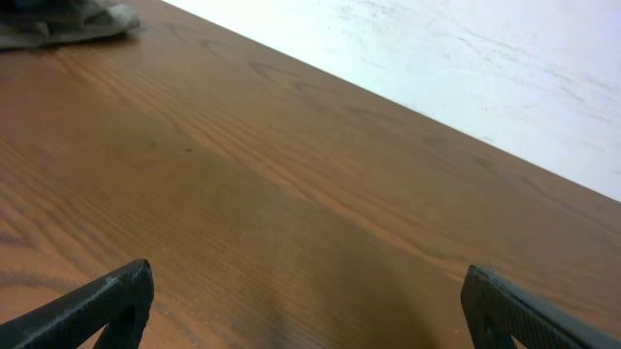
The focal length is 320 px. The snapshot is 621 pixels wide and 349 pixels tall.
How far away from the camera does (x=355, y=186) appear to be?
379 millimetres

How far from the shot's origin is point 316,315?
9.76 inches

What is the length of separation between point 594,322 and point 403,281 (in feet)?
0.675

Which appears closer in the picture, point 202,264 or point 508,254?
point 202,264

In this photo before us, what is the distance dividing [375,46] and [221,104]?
11.73 inches

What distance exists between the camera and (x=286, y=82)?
0.545 m

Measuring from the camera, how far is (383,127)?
510 millimetres

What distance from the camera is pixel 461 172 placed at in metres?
0.467

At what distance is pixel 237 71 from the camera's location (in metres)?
0.530

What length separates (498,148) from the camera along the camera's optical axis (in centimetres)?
55.8

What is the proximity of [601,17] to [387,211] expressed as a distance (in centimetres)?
40.0

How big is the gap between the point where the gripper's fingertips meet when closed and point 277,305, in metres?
0.168

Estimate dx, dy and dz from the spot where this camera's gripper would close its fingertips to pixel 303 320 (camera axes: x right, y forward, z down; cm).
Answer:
(-0.3, 14.8, 7.9)

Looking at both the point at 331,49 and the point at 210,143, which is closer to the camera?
the point at 210,143

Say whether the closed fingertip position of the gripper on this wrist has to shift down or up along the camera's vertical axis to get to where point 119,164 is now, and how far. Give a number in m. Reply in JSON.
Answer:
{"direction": "up", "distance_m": 0.043}

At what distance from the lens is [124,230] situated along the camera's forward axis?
0.261 meters

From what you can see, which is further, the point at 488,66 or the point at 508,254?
the point at 488,66

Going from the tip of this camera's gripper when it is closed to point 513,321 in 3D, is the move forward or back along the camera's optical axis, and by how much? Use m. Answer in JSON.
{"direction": "back", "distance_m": 0.022}

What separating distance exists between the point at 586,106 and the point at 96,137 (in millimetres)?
670

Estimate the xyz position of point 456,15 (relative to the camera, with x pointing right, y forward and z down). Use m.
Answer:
(0.232, 0.486, -0.245)

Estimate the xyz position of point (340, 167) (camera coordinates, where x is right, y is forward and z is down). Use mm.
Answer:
(41, 402, -7)

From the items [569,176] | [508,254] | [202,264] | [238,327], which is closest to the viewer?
[238,327]

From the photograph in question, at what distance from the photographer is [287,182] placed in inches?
14.00

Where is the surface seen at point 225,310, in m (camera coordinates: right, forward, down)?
(-0.061, 0.233, 0.103)

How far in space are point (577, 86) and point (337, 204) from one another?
1.391 ft

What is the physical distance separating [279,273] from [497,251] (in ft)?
0.839

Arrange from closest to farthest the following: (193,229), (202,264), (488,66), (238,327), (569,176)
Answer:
(238,327), (202,264), (193,229), (488,66), (569,176)
